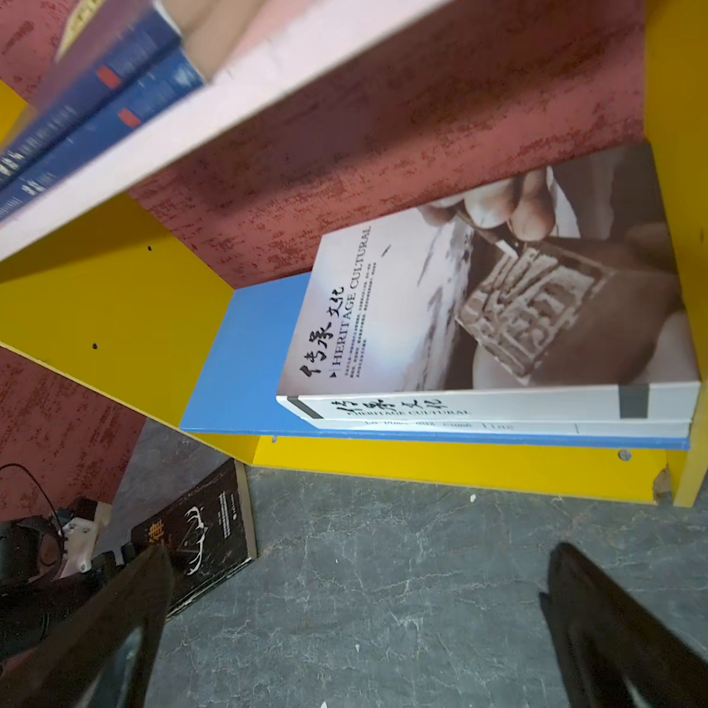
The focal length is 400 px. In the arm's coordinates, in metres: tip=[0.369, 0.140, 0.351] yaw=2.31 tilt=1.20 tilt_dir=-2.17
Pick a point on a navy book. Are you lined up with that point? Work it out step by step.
Navy book: pixel (133, 30)
Spot straight below the gripper: (568, 655)
Gap right in the image ≈ -0.013 m
Gap up in the image ≈ 0.106 m
Image right, in the arm's axes = (cos(yaw), sin(yaw)) = (cos(2.31), sin(2.31)) = (-0.674, 0.739)
Image up, in the arm's axes = (-sin(yaw), cos(yaw)) = (-0.739, -0.674)
Move = gap right × image right + gap up × image up = -0.013 × (-0.674, 0.739) + 0.106 × (-0.739, -0.674) = (-0.070, -0.081) m
New position = tip + move = (0.369, 0.140) + (-0.070, -0.081) = (0.299, 0.059) m
Distance to move = √((-0.070)² + (-0.081)²) = 0.107 m
Lined up (within 0.02 m)? 0.107 ≥ 0.02, so no
